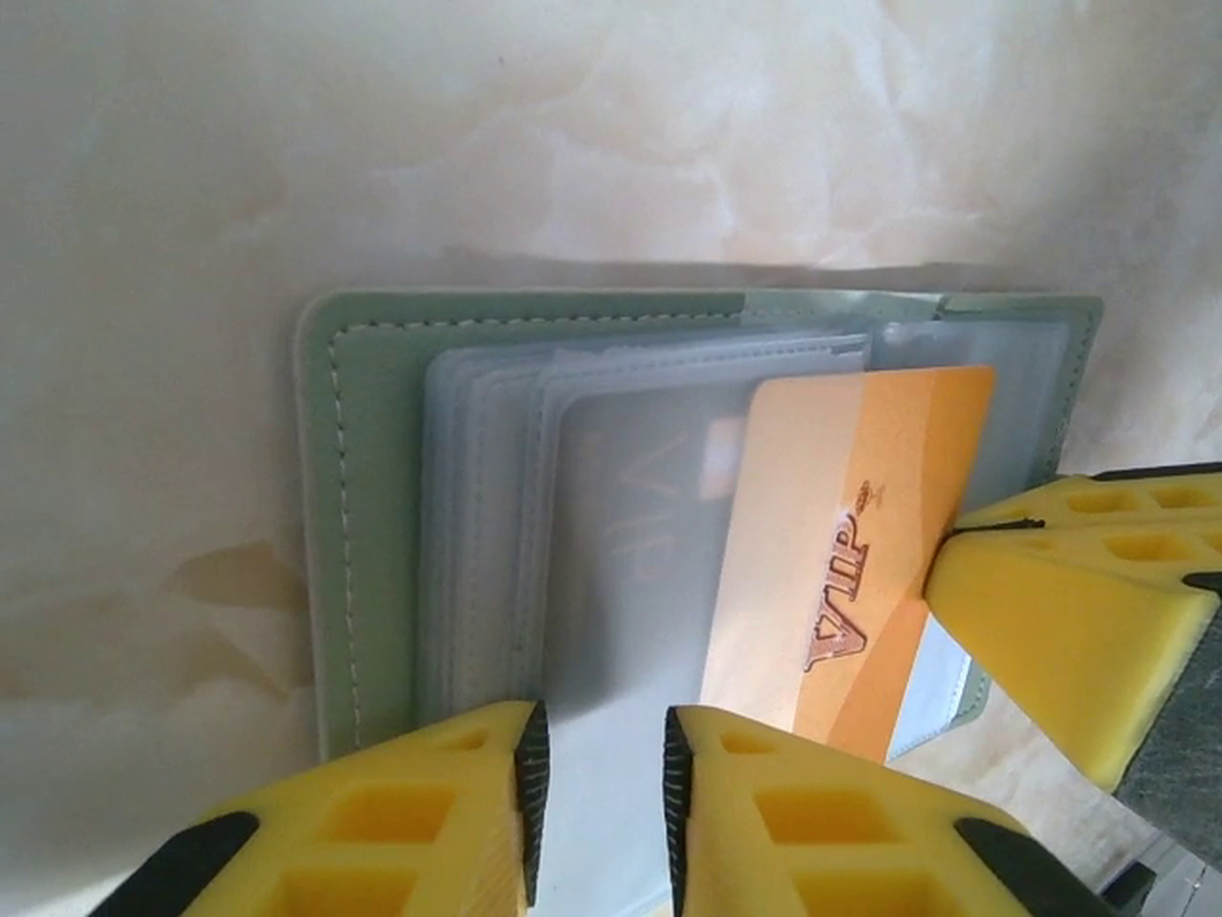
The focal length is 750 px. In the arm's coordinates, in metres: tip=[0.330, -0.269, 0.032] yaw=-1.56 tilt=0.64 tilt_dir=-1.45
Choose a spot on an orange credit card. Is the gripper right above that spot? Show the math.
Orange credit card: pixel (862, 556)
Spot straight below the gripper: (576, 711)
Offset right in the image ≈ 0.054 m
Offset up in the image ≈ 0.007 m
Image right, in the arm's axes = (cos(yaw), sin(yaw)) = (cos(-1.56), sin(-1.56)) = (0.011, -1.000)
Image up, in the arm's axes = (-sin(yaw), cos(yaw)) = (1.000, 0.011)
Move = offset right × image right + offset up × image up = 0.054 × (0.011, -1.000) + 0.007 × (1.000, 0.011) = (0.008, -0.054) m
New position = tip + move = (0.330, -0.269) + (0.008, -0.054) = (0.338, -0.323) m
Length of the move = √(0.008² + (-0.054)²) = 0.055 m
Lined up (within 0.02 m)? 0.055 ≥ 0.02, so no
